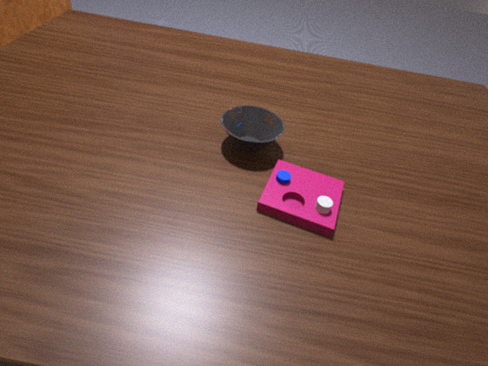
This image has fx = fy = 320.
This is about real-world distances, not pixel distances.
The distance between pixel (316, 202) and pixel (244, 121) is 0.201 meters.
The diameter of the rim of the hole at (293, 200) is 0.033 meters.
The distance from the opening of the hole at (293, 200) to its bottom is 0.011 meters.
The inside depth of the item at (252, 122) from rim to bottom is 0.043 meters.
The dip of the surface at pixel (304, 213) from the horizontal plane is 0 deg.
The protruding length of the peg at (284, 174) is 0.009 meters.
